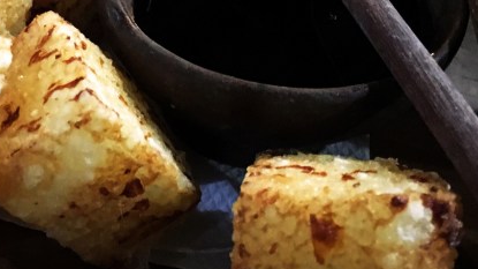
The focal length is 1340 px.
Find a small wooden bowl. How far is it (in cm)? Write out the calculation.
Pixel: (252, 103)
Opposite edges: (107, 39), (465, 15)
Span in the image = √((465 - 107)² + (39 - 15)²) = 359 px
Real span ≈ 6.0 cm
Distance from the camera = focal length × real span / span in the image = 1340 × 6.0 / 359 = 22.4 cm
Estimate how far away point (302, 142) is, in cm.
22.0
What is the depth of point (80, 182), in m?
0.210
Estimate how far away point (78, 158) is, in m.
0.209
